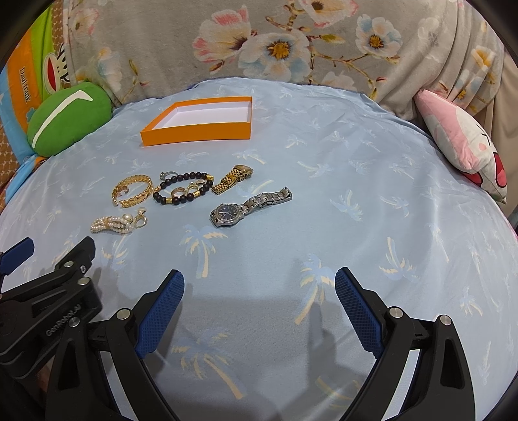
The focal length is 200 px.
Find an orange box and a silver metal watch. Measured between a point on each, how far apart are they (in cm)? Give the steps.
Orange box: at (207, 119), depth ≈ 40.0 cm
Silver metal watch: at (227, 214), depth ≈ 18.6 cm
Offset across the image ≈ 23.5 cm
Depth offset = 40.0 − 18.6 = 21.4 cm
Straight-line distance = √(offset across the image² + depth offset²) = √(23.5² + 21.4²) = 31.8 cm
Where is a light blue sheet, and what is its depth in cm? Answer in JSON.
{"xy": [261, 341], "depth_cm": 11.3}
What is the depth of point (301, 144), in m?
0.316
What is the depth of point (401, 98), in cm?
46.0
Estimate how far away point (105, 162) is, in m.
0.281
